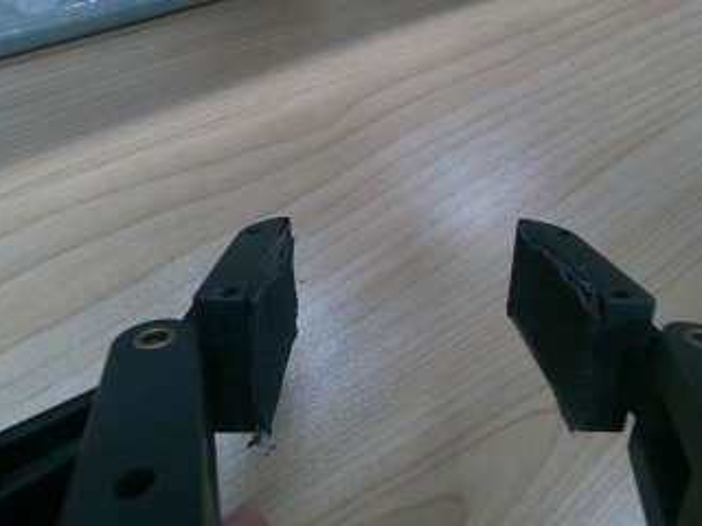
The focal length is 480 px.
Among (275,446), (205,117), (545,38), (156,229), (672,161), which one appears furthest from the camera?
(545,38)

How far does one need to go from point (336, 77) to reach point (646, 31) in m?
0.165

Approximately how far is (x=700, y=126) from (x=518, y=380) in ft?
0.515

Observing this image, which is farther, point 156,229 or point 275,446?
point 156,229

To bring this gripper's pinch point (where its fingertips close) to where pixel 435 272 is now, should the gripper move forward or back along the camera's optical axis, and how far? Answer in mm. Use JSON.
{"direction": "forward", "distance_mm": 45}

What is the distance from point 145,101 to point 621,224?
6.96 inches

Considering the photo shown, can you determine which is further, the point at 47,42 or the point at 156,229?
the point at 47,42

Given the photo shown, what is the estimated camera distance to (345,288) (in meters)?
0.146

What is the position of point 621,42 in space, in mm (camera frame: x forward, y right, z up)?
(223, 131, 107)

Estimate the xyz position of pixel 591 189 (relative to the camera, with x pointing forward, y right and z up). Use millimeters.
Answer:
(178, 92, 28)

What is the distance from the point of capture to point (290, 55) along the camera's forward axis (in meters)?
0.187

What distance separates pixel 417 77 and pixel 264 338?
14.5 centimetres

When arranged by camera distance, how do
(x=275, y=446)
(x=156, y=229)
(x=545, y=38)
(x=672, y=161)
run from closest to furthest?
(x=275, y=446) → (x=156, y=229) → (x=672, y=161) → (x=545, y=38)

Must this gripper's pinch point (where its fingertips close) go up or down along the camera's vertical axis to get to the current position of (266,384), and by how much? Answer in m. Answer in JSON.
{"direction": "down", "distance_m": 0.027}

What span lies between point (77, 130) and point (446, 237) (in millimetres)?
126

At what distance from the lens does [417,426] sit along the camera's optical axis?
0.130m

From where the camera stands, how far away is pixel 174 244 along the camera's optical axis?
145 mm

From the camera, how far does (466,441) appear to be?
13.0 cm

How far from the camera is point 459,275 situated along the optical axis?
0.153 metres

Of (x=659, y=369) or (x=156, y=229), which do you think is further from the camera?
(x=156, y=229)

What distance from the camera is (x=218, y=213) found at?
0.152 m

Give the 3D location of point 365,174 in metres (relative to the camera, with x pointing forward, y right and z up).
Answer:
(0.167, 0.005, 0.031)

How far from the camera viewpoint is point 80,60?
172 millimetres

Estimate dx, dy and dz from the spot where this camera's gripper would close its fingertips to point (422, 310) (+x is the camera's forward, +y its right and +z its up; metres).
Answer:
(0.039, 0.012, -0.019)

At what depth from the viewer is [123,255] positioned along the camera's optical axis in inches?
5.58

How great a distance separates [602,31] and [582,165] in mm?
91

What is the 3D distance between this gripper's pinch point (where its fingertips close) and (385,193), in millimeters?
60
